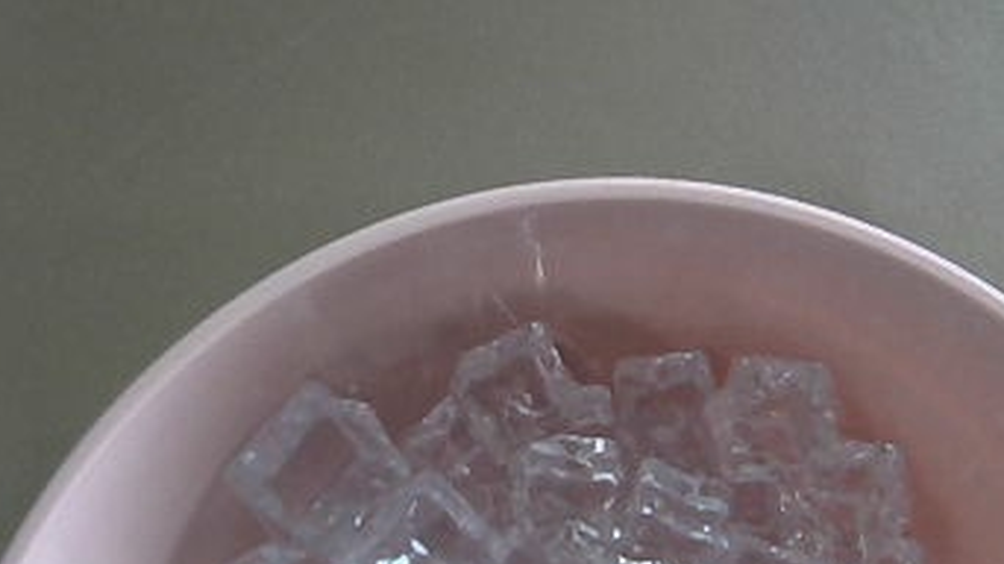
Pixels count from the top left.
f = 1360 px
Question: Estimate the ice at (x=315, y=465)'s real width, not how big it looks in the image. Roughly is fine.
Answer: 3 cm

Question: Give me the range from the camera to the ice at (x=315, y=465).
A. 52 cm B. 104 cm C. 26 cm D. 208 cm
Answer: C. 26 cm

